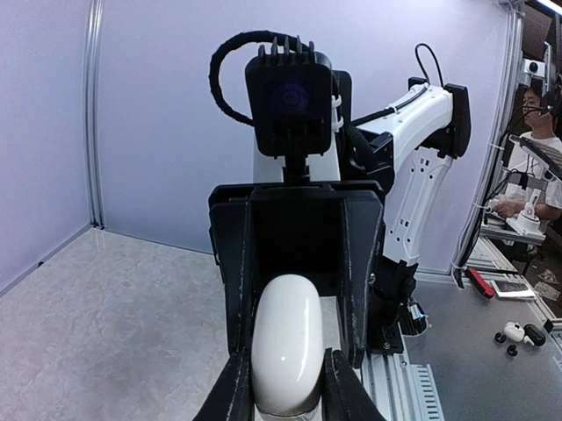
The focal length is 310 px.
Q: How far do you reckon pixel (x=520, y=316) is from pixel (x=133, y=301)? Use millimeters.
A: 876 millimetres
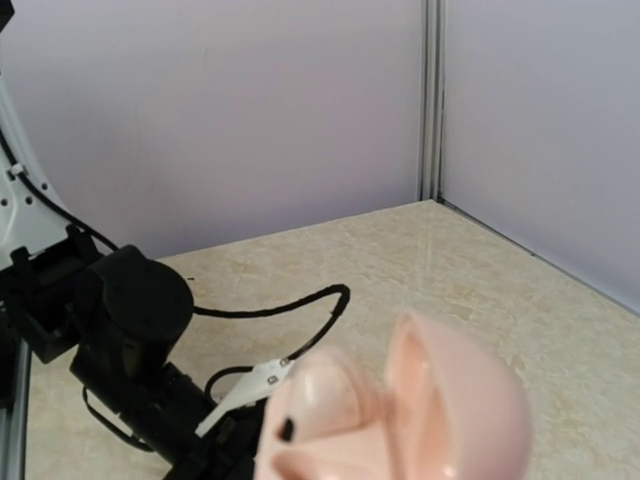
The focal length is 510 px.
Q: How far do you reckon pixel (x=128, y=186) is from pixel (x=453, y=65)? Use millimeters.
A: 597 millimetres
